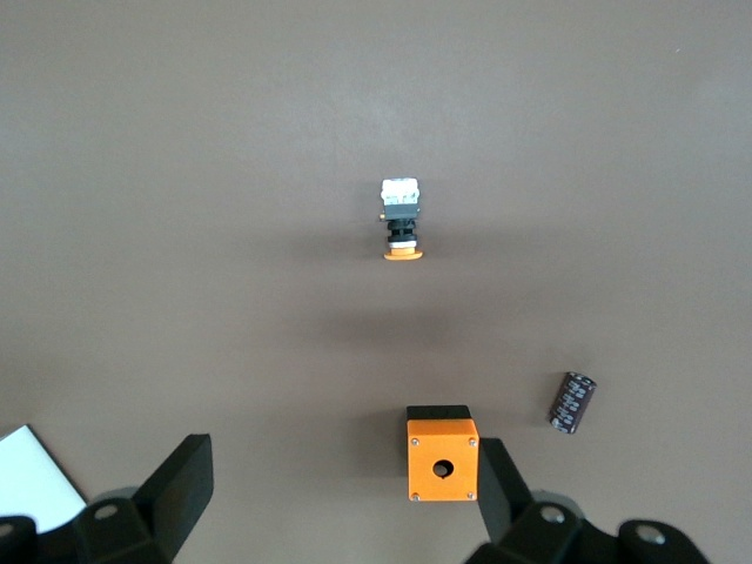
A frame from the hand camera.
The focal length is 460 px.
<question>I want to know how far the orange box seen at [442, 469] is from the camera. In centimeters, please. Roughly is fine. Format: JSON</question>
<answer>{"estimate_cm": 48}</answer>
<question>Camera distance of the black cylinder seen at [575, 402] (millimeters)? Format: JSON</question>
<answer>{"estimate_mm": 494}</answer>
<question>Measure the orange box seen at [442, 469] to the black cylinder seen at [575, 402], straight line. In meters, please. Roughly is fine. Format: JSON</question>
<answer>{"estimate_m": 0.16}</answer>
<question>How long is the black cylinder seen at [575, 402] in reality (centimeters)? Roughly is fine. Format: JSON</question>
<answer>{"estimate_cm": 7}</answer>
